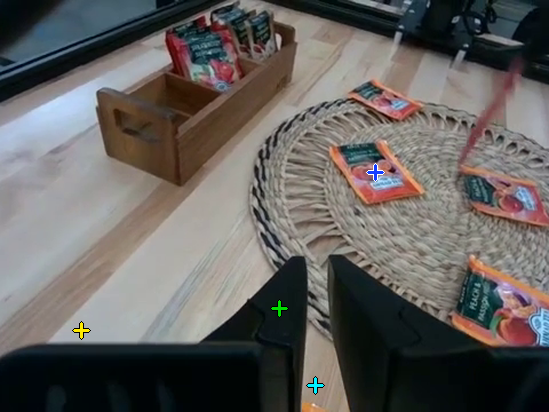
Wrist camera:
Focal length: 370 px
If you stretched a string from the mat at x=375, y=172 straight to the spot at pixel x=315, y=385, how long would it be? 20.2 cm
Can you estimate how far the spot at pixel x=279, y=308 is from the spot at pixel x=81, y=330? 19.0 cm
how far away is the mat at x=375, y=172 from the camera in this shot 34.2 cm
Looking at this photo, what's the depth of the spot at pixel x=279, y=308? 7.2 cm
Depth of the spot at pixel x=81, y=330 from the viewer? 21.6 cm
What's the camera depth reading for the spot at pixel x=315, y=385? 20.7 cm
